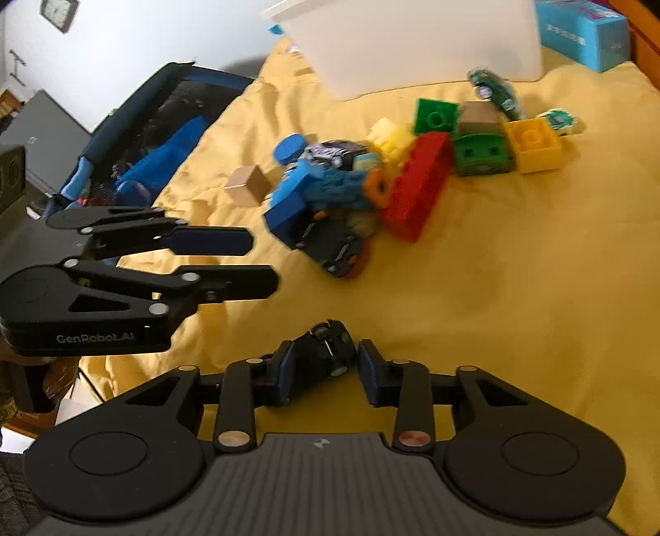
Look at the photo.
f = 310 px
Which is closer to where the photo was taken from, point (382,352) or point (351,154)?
point (382,352)
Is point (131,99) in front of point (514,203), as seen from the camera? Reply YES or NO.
NO
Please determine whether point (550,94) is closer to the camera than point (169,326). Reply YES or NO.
NO
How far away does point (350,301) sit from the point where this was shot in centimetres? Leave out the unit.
18.1
